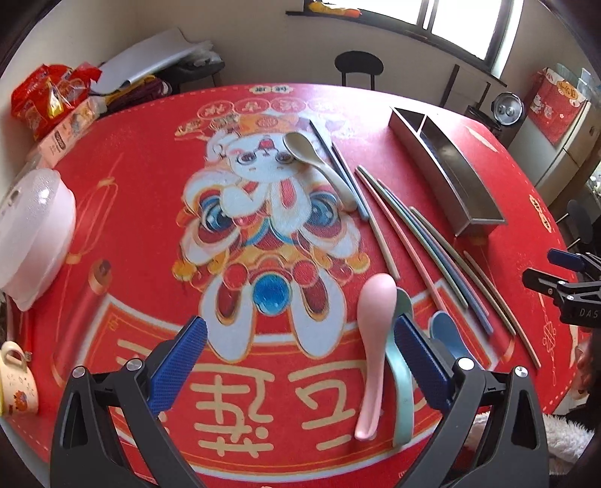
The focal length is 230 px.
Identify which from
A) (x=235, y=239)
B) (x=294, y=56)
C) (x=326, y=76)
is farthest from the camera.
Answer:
(x=326, y=76)

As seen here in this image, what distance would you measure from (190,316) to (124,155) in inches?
13.21

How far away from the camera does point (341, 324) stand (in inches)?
7.66

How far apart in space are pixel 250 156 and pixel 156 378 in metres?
0.297

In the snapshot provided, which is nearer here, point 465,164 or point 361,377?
point 361,377

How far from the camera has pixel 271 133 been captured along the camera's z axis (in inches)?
13.13

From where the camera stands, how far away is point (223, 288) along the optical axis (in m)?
0.205

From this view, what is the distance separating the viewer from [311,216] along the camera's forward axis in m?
0.252

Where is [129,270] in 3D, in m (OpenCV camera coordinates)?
(-0.185, 0.022, 0.204)

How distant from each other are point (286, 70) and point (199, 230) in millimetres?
1156

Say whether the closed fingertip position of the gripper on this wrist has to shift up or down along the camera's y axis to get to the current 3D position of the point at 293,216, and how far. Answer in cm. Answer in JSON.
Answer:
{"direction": "up", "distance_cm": 7.1}

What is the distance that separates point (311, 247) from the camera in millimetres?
232

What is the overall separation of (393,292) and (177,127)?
17.23 inches

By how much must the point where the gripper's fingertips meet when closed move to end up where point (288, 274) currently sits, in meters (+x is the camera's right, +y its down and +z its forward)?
(-0.009, -0.011, 0.085)

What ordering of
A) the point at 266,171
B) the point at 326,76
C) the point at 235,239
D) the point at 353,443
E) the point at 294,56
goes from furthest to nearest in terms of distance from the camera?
the point at 326,76, the point at 294,56, the point at 266,171, the point at 235,239, the point at 353,443

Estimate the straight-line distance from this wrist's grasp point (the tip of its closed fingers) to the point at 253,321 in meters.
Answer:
0.077

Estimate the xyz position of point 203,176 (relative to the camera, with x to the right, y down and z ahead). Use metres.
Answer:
(-0.126, -0.096, 0.276)

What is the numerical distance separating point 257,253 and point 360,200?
0.135 metres

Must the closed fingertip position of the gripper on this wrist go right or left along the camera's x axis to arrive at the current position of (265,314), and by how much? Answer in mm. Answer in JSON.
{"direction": "left", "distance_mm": 28}

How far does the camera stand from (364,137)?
349 mm

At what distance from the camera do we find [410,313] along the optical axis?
0.605ft

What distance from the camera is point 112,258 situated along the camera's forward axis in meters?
0.208

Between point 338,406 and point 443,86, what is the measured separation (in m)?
1.692

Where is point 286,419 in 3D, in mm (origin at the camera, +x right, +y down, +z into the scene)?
(-10, 137, 150)

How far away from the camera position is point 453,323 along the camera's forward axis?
0.591ft

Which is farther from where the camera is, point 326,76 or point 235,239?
point 326,76

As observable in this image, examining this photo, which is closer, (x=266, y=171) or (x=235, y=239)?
(x=235, y=239)
